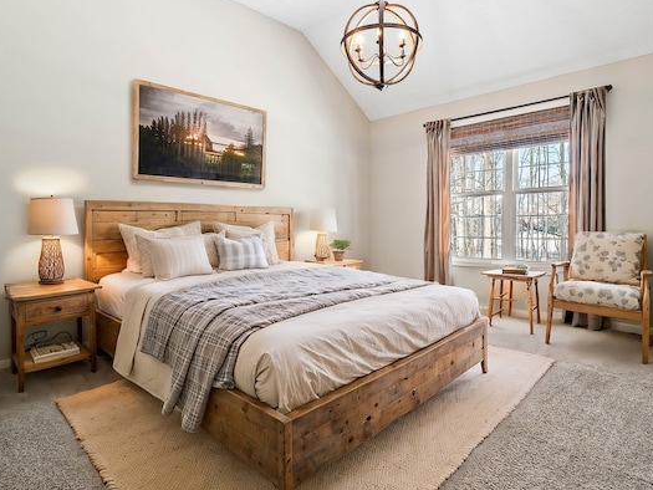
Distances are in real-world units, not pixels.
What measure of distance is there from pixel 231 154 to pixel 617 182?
3.94m

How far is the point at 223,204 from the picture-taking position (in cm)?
416

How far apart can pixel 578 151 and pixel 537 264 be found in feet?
4.27

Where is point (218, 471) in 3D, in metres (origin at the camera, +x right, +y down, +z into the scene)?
(-0.47, 1.00, 1.77)

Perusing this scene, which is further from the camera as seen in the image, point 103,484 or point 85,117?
point 85,117

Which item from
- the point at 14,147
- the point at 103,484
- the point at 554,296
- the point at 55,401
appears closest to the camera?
the point at 103,484

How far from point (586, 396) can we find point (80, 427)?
9.68ft

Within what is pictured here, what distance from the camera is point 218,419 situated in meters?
1.75

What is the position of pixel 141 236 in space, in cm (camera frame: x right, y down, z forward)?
(-146, -7, 315)

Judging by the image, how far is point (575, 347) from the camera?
334 centimetres

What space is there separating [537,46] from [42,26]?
4.48 m

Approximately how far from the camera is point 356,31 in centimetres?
222

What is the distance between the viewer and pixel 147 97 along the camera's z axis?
3.57 metres

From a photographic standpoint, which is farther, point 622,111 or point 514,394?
point 622,111

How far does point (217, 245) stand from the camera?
11.4 feet

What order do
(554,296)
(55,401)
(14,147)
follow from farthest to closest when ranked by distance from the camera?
(554,296), (14,147), (55,401)

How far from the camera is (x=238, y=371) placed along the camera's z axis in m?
1.66

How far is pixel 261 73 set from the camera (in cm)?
444

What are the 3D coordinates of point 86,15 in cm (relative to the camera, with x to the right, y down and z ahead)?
(-196, -188, 322)

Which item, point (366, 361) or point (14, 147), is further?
point (14, 147)

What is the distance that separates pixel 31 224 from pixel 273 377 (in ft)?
7.75

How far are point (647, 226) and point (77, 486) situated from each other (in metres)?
4.69

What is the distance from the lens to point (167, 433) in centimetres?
208
